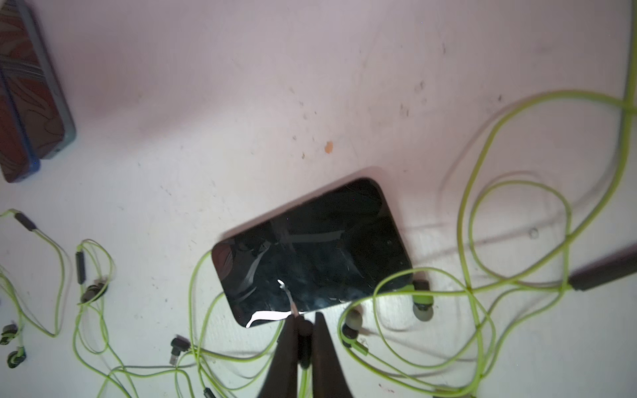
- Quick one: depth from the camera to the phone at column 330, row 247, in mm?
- Maybe 162 mm.
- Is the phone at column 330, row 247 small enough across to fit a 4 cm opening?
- Nope
